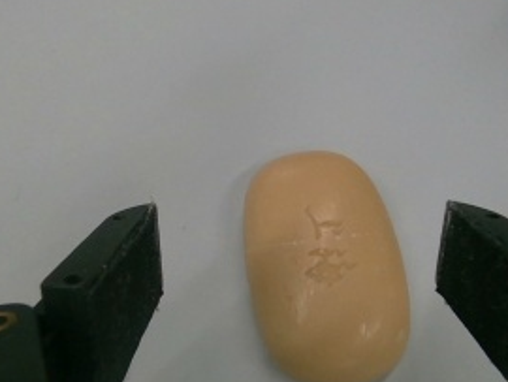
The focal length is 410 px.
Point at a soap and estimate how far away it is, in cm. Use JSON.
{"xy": [328, 266], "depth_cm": 14.2}
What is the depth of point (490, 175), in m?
0.18
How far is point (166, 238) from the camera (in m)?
0.18
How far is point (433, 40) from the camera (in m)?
0.22
